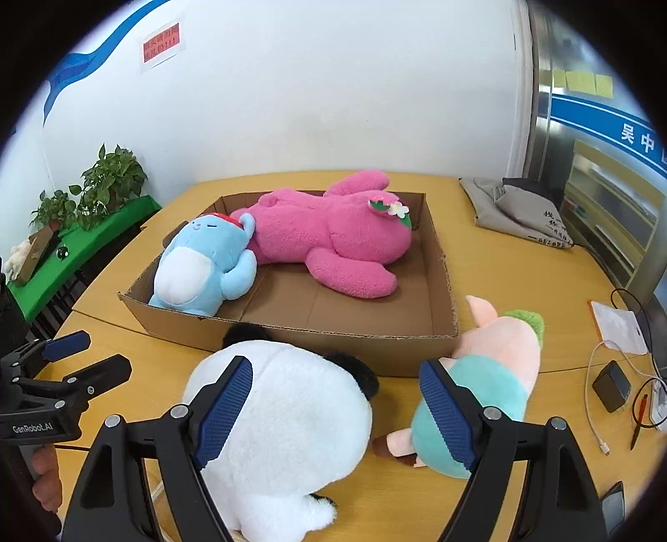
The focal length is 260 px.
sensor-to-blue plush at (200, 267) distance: 0.310 metres.
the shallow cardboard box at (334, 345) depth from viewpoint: 0.239 metres.
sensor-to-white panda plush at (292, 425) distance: 0.154 metres.
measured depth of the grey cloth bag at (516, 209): 0.505 metres.
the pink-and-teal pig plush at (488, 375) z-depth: 0.171 metres.
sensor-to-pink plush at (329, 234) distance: 0.374 metres.
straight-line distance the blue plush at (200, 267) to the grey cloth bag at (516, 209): 0.685 metres.
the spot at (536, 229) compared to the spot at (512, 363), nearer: The spot at (512, 363).
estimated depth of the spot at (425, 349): 0.231 metres.
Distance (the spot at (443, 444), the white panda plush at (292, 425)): 0.112 metres.
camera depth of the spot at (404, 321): 0.332 metres.
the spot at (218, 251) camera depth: 0.332 metres.
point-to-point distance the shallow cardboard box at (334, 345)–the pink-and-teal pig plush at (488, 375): 0.142 metres.
